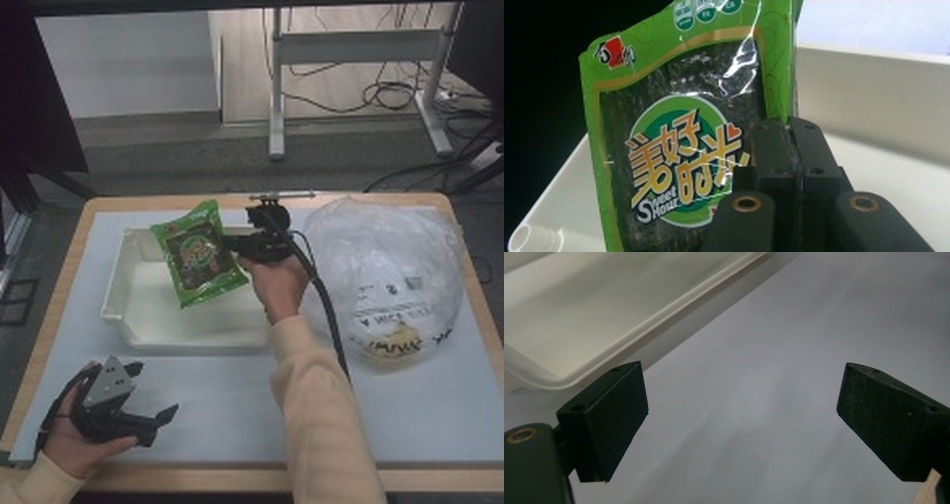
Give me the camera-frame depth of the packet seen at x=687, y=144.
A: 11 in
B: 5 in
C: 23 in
B: 5 in
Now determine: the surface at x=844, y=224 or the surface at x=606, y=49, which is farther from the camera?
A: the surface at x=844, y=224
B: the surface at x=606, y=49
B: the surface at x=606, y=49
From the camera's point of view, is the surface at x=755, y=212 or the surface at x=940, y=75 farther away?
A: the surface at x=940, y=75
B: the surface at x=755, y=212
A: the surface at x=940, y=75
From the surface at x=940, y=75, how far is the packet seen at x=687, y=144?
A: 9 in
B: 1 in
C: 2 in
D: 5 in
D: 5 in
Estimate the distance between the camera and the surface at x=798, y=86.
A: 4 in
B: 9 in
B: 9 in
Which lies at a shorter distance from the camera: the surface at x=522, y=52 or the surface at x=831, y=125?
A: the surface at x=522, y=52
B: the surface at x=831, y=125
B: the surface at x=831, y=125
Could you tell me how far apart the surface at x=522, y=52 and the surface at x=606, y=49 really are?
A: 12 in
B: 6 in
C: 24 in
C: 24 in
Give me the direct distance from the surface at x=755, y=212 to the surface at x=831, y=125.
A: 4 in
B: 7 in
B: 7 in
